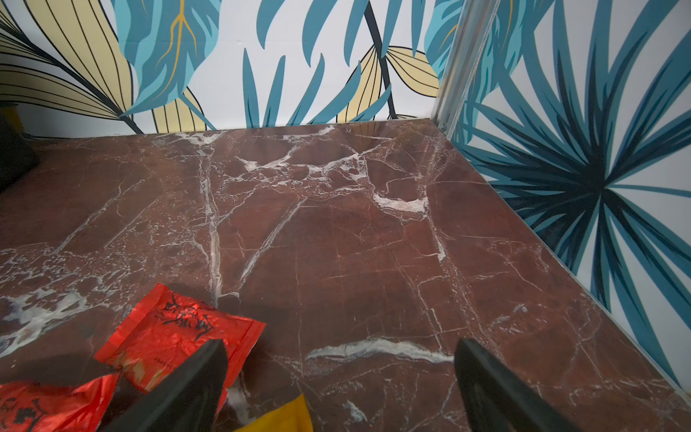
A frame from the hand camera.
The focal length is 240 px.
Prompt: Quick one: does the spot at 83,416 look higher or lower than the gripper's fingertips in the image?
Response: lower

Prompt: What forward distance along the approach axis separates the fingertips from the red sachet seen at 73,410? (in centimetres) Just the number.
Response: 0.6

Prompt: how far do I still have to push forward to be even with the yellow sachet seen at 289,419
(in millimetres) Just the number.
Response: 10

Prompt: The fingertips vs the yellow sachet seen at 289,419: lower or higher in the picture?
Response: higher

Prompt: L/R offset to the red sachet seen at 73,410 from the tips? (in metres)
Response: left 0.139

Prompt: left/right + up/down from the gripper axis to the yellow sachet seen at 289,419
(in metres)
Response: left 0.028; down 0.068

